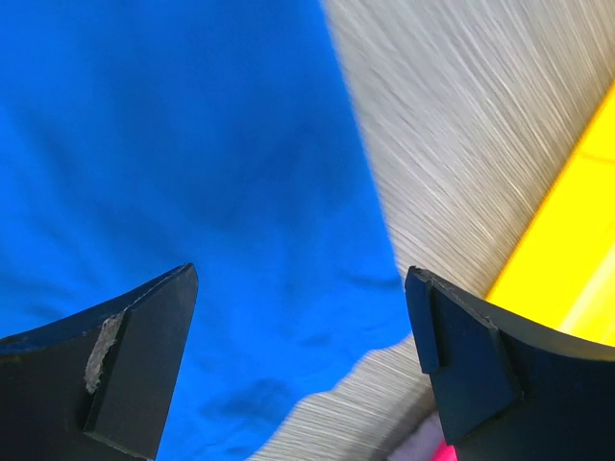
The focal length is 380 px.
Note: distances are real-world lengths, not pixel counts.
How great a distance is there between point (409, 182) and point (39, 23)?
0.181 m

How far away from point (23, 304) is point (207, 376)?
9.8 centimetres

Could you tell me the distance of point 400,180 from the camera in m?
0.215

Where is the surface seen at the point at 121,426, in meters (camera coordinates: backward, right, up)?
(-0.091, -0.046, -0.048)

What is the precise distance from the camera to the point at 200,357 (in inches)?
8.08

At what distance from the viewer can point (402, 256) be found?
9.44 inches

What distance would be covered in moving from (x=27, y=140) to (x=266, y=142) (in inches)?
3.65

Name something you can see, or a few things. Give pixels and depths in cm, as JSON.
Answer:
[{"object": "blue shirt", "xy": [173, 173], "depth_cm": 16.3}]

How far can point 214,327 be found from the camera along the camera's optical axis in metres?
0.201

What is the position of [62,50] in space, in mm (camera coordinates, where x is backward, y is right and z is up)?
(-133, -88, 64)

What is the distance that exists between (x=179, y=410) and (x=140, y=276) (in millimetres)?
90

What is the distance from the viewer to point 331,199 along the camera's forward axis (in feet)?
0.657

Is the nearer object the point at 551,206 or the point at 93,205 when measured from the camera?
the point at 93,205

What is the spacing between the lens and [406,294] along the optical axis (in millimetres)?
159

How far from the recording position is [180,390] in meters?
0.208

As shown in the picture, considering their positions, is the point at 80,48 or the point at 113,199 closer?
the point at 80,48

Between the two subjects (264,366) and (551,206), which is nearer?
(264,366)

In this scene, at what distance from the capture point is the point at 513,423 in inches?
3.00
